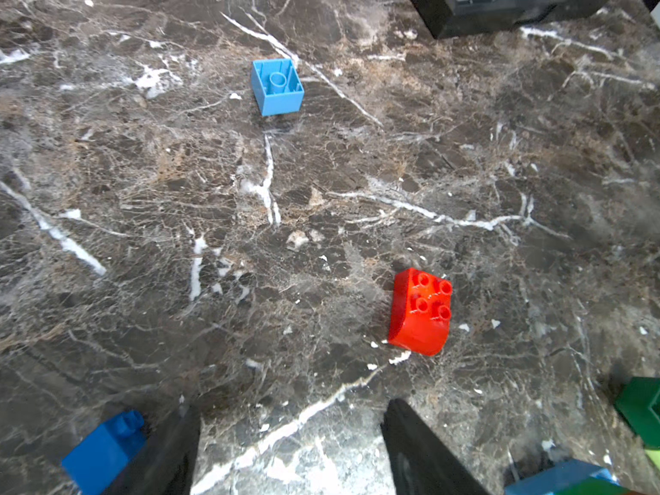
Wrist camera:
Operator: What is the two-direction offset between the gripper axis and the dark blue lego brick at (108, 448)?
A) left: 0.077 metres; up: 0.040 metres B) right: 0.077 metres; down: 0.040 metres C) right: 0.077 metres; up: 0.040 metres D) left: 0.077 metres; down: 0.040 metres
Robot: D)
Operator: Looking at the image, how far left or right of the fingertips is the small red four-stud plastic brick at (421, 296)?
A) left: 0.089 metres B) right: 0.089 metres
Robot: B)
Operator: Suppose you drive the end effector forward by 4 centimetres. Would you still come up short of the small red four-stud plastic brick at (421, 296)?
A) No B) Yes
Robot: B)
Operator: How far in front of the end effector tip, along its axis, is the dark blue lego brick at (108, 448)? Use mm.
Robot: 12 millimetres
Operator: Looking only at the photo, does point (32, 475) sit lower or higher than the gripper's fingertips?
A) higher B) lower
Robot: B)
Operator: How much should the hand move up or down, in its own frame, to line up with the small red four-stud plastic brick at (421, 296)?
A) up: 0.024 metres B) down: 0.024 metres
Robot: B)
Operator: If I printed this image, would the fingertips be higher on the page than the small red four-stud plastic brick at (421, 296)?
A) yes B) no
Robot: B)
